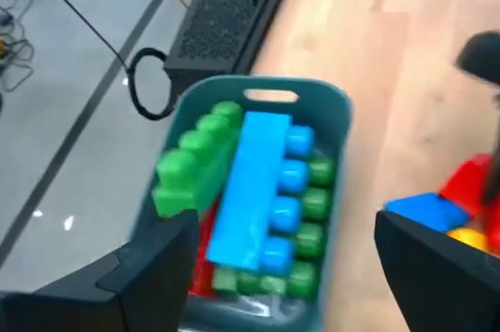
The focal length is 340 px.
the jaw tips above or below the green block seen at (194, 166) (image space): Below.
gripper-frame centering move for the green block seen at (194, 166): Left by 55 millimeters, down by 21 millimeters.
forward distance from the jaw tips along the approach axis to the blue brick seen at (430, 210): 129 millimeters.
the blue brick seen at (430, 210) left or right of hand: Right.
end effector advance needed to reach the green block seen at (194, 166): 125 millimeters.
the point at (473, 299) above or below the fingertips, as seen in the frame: Below.
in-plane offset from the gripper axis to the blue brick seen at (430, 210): Right by 117 millimeters, down by 57 millimeters.
